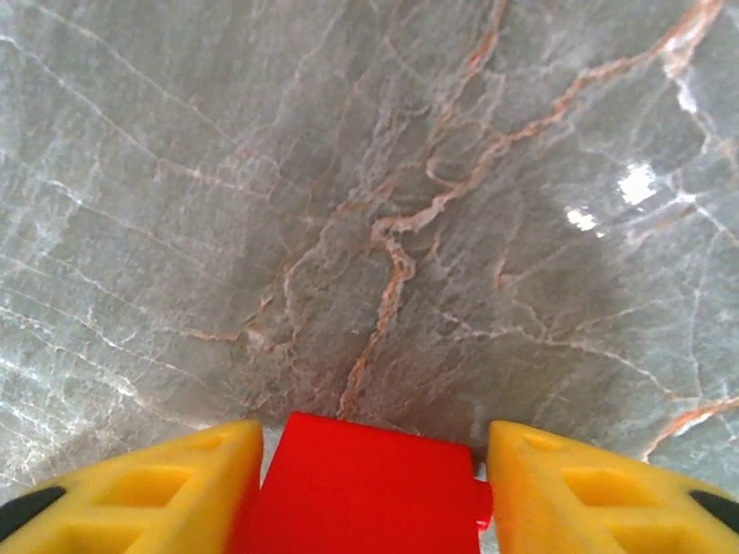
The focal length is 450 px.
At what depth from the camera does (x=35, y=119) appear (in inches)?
2.97

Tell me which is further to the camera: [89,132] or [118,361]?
[118,361]

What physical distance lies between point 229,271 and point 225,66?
3.5cm

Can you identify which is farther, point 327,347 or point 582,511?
point 327,347

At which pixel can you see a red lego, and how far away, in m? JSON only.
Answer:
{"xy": [364, 491], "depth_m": 0.081}

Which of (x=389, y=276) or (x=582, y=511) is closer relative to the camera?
(x=582, y=511)

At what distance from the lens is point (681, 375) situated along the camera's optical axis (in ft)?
0.263

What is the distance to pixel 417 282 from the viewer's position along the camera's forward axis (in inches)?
3.12

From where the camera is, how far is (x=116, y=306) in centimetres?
8.9

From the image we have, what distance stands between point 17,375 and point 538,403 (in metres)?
0.113

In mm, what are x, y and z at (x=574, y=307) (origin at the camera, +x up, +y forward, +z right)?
(-6, 77, 35)

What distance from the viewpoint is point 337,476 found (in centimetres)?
8.2

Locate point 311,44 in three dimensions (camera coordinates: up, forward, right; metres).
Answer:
(0.033, 0.066, -0.009)

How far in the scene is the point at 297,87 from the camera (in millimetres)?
68

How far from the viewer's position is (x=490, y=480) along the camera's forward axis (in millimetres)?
90

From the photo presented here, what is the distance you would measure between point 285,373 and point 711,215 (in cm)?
7.9

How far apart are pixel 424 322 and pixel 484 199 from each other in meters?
0.025

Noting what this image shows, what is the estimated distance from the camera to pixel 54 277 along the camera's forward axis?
0.290 feet
